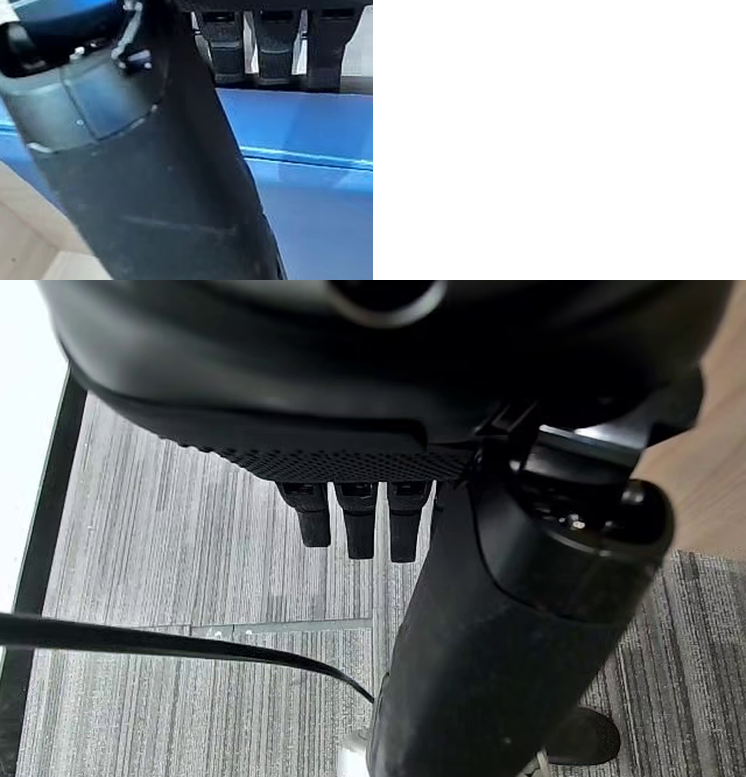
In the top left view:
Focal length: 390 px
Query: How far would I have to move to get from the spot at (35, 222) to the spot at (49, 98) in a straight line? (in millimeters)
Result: 466 millimeters.
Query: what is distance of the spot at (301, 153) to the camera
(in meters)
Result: 0.142 meters.
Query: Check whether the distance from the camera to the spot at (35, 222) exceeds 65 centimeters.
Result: No.
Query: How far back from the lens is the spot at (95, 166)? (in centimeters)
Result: 6.3 centimeters.
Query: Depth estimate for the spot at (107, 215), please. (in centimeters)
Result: 6.9 centimeters.
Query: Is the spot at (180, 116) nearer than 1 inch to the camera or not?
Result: No.
